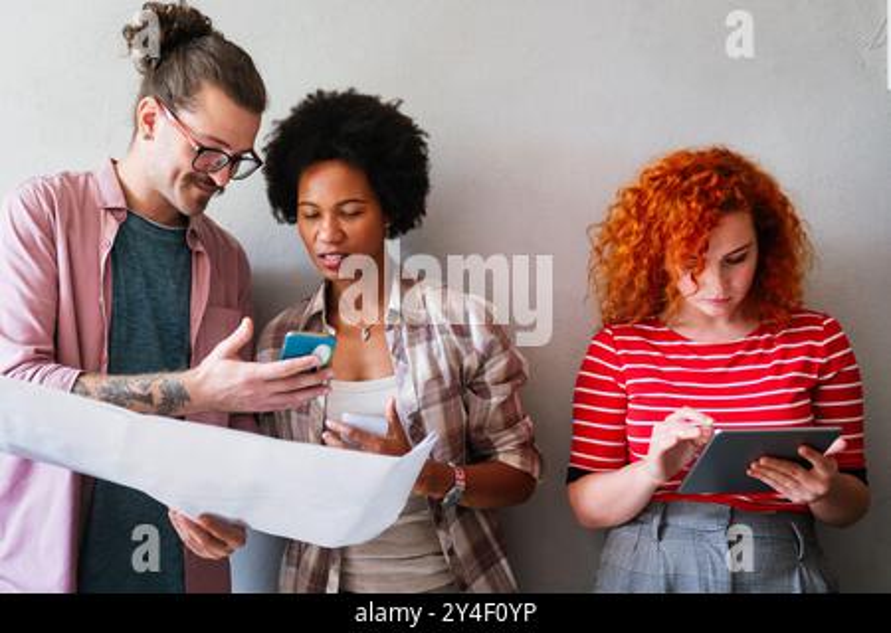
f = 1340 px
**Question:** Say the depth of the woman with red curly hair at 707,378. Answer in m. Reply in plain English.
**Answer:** Around 2.04 meters.

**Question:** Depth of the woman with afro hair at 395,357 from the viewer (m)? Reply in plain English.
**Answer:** I'd estimate 2.09 meters.

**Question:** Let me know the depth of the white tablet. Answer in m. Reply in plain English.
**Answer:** 1.84 meters from the camera.

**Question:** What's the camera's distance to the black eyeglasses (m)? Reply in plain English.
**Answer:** That's 1.98 meters.

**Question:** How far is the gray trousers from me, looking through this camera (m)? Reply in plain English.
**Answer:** The camera is 1.98 meters from the gray trousers.

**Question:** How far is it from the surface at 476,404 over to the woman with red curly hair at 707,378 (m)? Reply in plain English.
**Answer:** Just about 0.36 meters.

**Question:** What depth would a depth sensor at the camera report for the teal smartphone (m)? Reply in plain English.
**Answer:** 1.82 meters.

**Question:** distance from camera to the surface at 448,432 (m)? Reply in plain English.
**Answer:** It's 2.08 meters away.

